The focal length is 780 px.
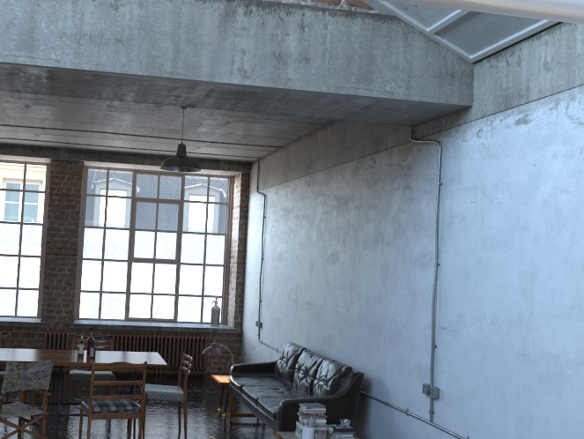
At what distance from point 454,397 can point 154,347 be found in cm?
818

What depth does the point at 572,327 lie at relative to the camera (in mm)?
5047

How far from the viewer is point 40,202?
14.2 m

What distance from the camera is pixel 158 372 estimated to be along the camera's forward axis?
13.9m

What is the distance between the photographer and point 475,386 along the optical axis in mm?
6147

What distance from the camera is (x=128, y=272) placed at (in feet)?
47.7

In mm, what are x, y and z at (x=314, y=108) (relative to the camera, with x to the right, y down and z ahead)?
(187, -955, 6782)

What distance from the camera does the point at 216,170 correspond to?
562 inches

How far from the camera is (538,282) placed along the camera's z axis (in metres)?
5.42

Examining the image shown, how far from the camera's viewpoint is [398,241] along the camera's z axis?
7714mm

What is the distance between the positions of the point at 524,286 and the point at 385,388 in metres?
2.62

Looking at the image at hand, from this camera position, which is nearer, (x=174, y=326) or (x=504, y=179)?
(x=504, y=179)

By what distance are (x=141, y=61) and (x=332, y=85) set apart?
1.49 meters

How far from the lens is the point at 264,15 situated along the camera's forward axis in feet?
19.7

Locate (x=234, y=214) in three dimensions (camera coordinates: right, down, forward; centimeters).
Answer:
(-109, -9, 1483)

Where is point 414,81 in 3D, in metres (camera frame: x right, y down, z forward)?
(0.97, -1.10, 6.31)

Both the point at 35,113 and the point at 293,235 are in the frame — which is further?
the point at 293,235

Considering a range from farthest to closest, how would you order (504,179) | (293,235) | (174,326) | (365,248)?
1. (174,326)
2. (293,235)
3. (365,248)
4. (504,179)

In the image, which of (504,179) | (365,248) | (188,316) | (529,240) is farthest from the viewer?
(188,316)

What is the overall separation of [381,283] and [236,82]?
119 inches

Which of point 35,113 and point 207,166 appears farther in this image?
point 207,166

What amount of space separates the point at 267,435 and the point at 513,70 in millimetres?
5445

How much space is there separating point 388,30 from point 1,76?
10.0 ft
